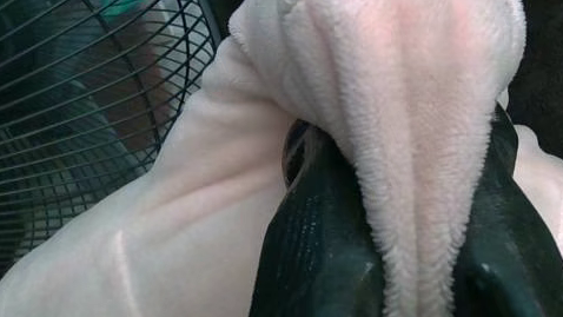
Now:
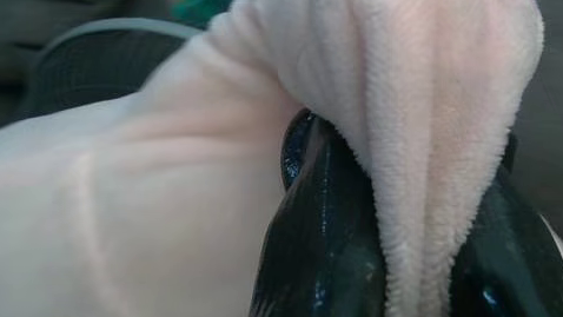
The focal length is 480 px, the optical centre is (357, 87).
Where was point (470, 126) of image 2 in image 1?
moved
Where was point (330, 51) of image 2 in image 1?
moved
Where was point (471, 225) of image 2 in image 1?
on the gripper
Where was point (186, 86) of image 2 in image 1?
moved
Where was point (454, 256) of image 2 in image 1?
on the gripper
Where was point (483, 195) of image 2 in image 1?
on the gripper
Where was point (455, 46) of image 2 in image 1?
moved
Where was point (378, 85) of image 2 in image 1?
moved
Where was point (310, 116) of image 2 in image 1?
on the gripper
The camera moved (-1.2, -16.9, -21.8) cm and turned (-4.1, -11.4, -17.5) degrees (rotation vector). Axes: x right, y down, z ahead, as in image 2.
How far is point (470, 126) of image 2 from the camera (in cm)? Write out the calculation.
Same point in image 1: it moved, so can't triangulate
Estimated depth ≈ 6.1 cm
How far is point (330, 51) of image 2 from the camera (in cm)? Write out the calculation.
Same point in image 1: it moved, so can't triangulate
Estimated depth ≈ 6.5 cm
